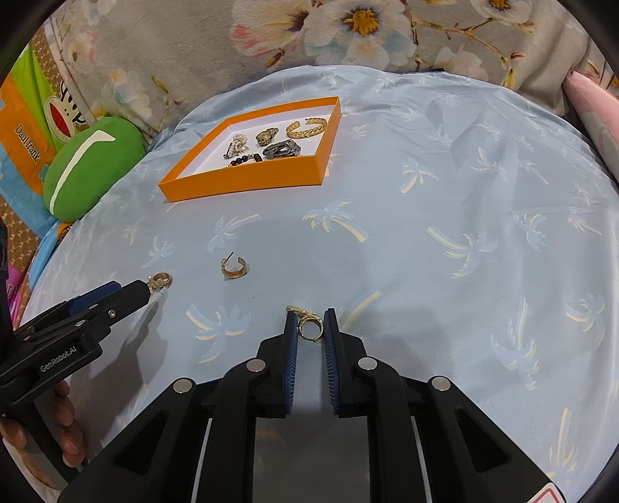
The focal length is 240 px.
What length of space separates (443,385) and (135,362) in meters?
0.19

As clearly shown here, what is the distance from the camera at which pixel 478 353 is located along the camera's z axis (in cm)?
9.6

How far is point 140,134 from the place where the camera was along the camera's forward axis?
476 mm

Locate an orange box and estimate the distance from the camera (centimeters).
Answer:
(247, 179), 22.1 centimeters

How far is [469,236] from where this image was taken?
0.14 metres

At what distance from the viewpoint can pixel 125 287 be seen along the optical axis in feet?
0.41

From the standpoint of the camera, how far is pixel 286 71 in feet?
1.13

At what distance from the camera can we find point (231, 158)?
304 mm

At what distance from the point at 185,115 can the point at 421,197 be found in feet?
1.95

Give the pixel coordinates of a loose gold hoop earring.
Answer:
(234,268)

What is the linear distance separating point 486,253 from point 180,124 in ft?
2.10

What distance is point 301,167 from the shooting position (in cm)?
20.2

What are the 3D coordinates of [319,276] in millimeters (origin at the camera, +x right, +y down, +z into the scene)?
(5, 10, 150)

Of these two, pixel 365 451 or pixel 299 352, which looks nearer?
pixel 365 451

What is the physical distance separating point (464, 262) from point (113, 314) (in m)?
0.23

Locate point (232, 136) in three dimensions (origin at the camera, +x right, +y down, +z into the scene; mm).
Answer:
(-139, -219, 367)

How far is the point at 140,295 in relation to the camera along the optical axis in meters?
0.13

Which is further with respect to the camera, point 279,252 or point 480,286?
point 279,252

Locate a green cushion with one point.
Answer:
(90, 166)

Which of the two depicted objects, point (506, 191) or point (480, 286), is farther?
point (506, 191)
